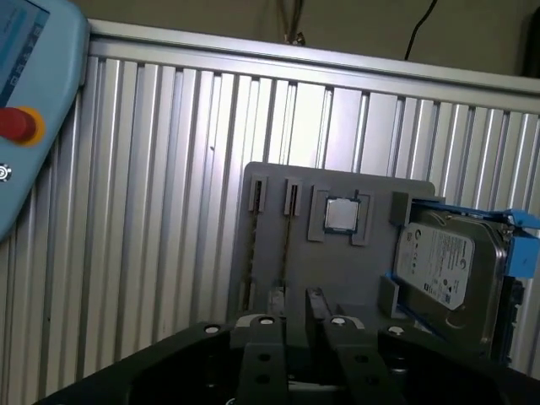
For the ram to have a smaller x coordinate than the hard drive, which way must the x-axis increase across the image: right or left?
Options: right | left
right
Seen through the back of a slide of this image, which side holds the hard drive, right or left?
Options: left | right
left
